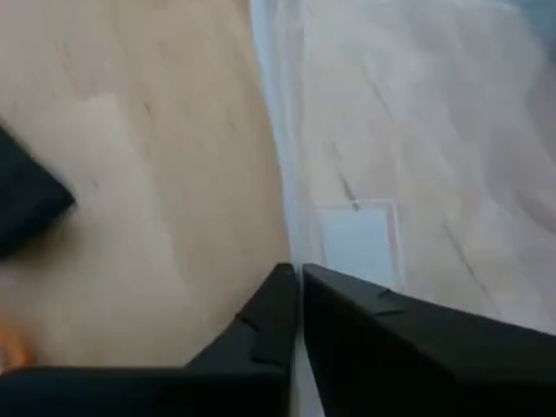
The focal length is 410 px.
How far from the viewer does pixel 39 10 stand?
118mm

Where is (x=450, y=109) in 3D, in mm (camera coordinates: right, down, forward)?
(63, -36, 155)

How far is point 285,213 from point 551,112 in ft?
0.411

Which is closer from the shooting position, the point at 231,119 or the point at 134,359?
the point at 134,359

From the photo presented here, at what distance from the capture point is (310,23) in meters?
0.149

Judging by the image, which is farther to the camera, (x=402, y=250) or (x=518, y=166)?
(x=518, y=166)

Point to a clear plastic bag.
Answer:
[443, 131]

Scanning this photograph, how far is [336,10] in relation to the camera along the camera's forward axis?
156mm

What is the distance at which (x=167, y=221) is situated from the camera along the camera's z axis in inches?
4.27

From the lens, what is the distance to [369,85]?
147mm

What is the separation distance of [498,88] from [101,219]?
15.6 centimetres

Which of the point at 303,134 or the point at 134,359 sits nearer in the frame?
the point at 134,359

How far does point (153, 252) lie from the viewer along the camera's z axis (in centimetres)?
10.5

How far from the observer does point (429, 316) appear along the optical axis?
0.204ft

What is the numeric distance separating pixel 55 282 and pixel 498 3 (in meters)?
0.208

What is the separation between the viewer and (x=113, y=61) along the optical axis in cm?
12.0

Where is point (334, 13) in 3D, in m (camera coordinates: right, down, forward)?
(0.021, -0.073, 0.155)

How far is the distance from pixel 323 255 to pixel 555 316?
0.083 m
